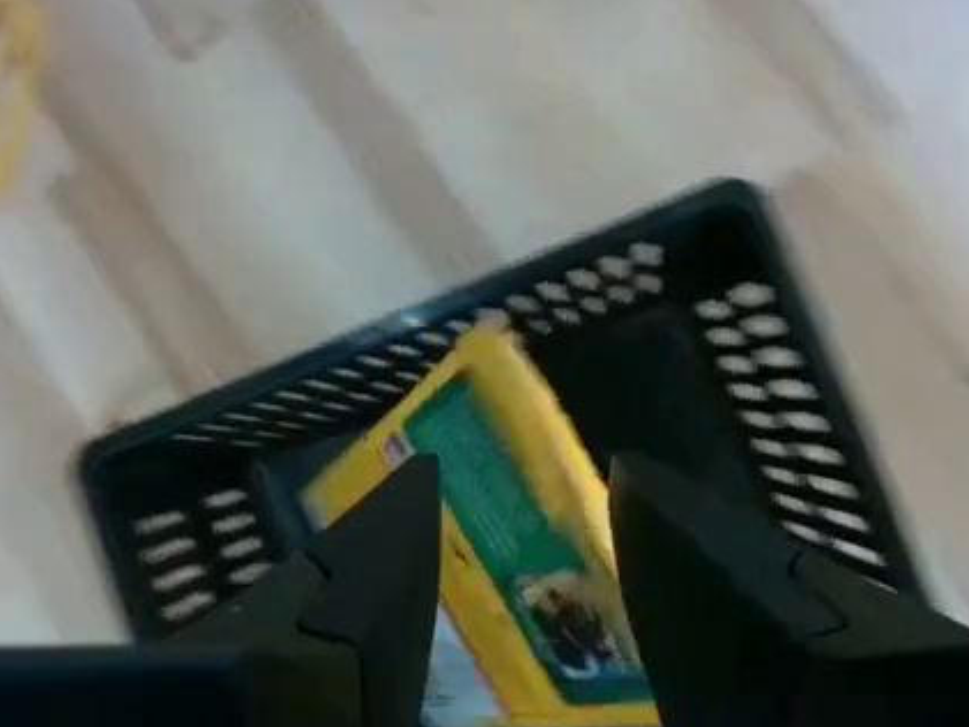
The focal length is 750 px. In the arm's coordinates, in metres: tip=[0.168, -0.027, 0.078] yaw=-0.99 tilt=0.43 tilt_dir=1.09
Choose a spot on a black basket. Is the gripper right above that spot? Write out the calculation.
Black basket: at (654, 311)
Going straight down, the gripper lands at: (585, 448)
Error right in the picture ≈ 0.017 m
Error up in the picture ≈ 0.035 m
Picture right, in the arm's axes = (cos(yaw), sin(yaw)) = (cos(-0.99), sin(-0.99)) = (0.549, -0.836)
Picture up, in the arm's axes = (-sin(yaw), cos(yaw)) = (0.836, 0.549)
Move = error right × picture right + error up × picture up = 0.017 × (0.549, -0.836) + 0.035 × (0.836, 0.549) = (0.039, 0.005) m
New position = tip + move = (0.168, -0.027) + (0.039, 0.005) = (0.207, -0.022) m
Distance to move = √(0.039² + 0.005²) = 0.039 m
Lined up (within 0.02 m)? 0.039 ≥ 0.02, so no
